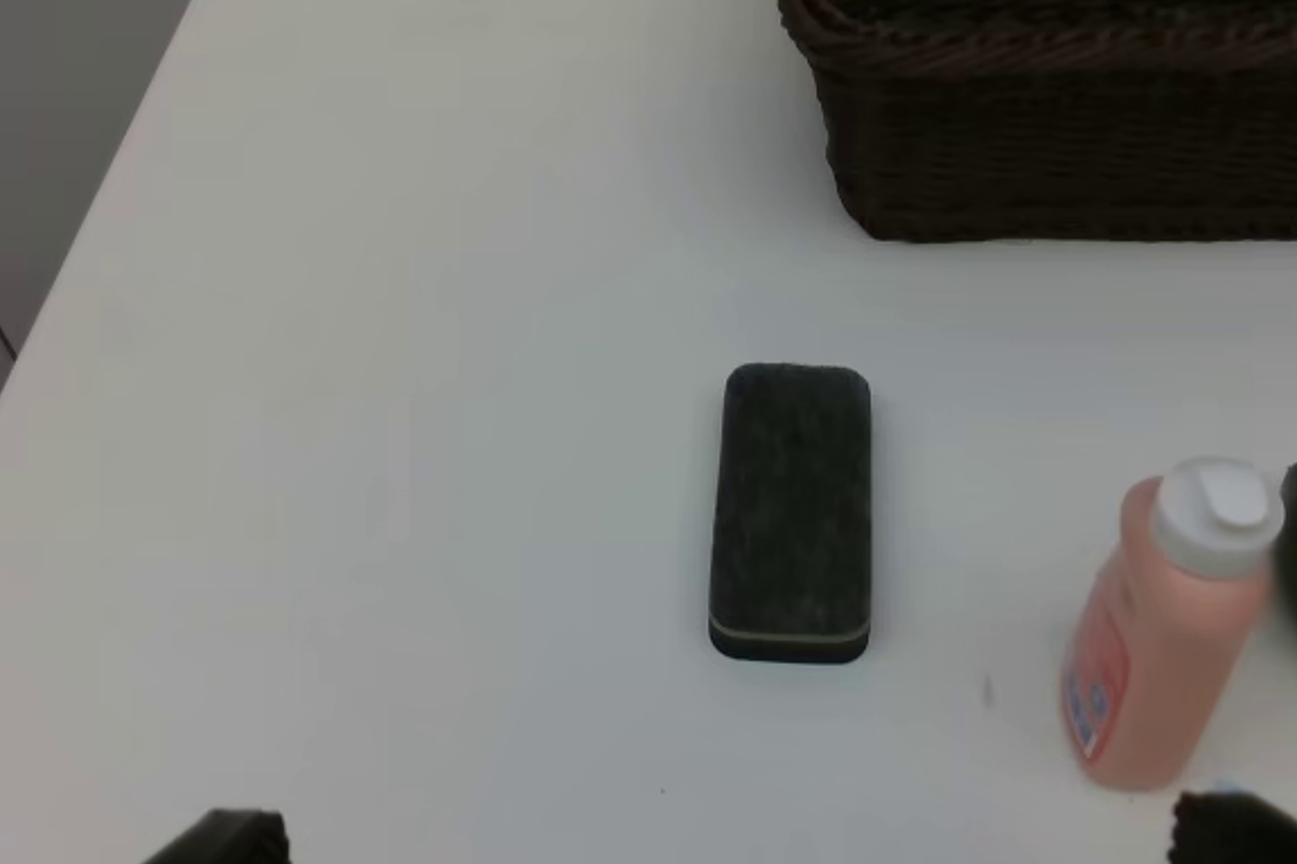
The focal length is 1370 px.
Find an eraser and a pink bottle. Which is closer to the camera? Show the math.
Eraser: pixel (797, 510), depth ~ 37.8 cm
Pink bottle: pixel (1153, 641), depth ~ 29.2 cm
Comparison: 29.2 < 37.8
Closer: pink bottle
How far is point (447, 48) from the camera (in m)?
0.53
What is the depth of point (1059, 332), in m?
0.43
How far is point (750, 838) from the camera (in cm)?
33.6
